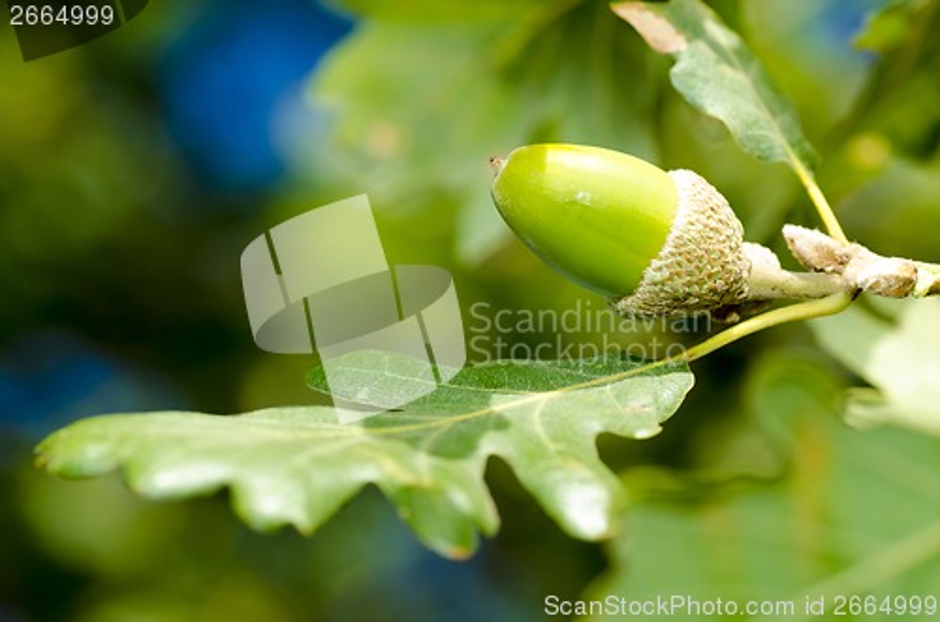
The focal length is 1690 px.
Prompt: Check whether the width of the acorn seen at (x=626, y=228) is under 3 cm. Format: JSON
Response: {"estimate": true}

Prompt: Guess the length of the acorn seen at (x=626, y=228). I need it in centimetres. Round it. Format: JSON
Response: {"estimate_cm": 3}

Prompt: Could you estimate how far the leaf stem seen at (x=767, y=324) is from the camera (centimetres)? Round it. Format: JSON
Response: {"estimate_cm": 18}

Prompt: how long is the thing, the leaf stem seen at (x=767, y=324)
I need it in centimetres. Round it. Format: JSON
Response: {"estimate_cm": 2}

